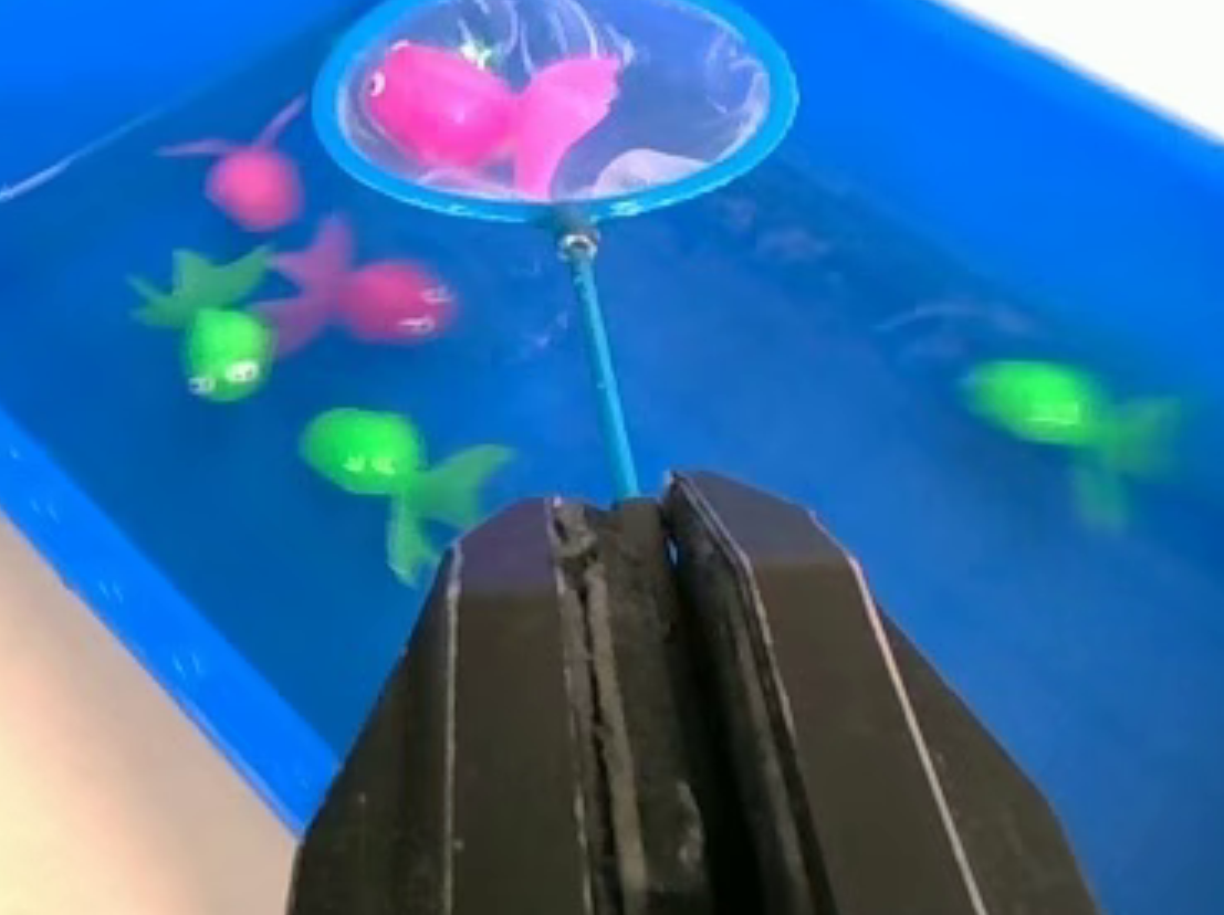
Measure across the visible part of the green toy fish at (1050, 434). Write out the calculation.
True size ≈ 3.6 cm
Opposite edges: (969, 406), (1154, 470)
Apparent size = √((1154 - 969)² + (470 - 406)²) = 196 px
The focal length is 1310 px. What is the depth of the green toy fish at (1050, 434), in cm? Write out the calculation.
Depth = focal length · true size / apparent size = 1310 · 3.6 / 196 = 24.1 cm
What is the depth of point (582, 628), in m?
0.07
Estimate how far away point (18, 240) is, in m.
0.28
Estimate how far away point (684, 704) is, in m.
0.07
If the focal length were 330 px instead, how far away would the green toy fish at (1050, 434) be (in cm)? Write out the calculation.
Depth = focal length · true size / apparent size = 330 · 3.6 / 196 = 6.1 cm
